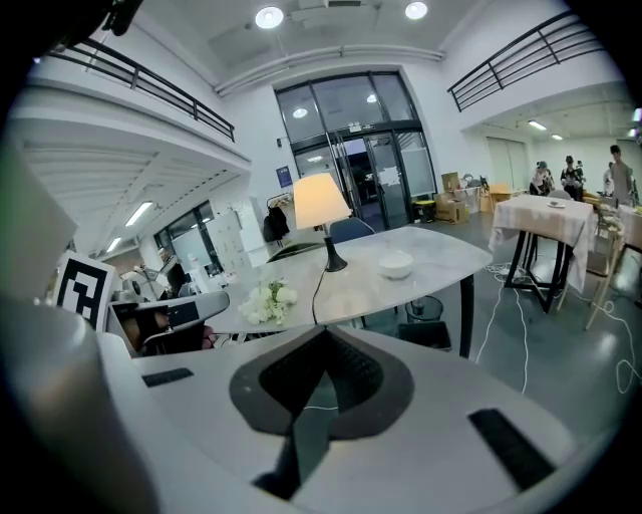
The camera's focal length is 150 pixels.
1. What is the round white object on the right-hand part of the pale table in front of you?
A white bowl.
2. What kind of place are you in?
I'm in a large, bright indoor room with white walls, a high ceiling and railings on an upper level.
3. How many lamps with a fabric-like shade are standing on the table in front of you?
Just one.
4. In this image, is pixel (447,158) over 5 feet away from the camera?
yes
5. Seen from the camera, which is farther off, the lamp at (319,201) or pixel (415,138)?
pixel (415,138)
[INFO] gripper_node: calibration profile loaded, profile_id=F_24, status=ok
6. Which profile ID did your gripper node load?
My gripper node loaded profile F_24.
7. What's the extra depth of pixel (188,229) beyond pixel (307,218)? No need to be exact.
10 feet
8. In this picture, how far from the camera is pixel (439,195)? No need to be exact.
10 feet
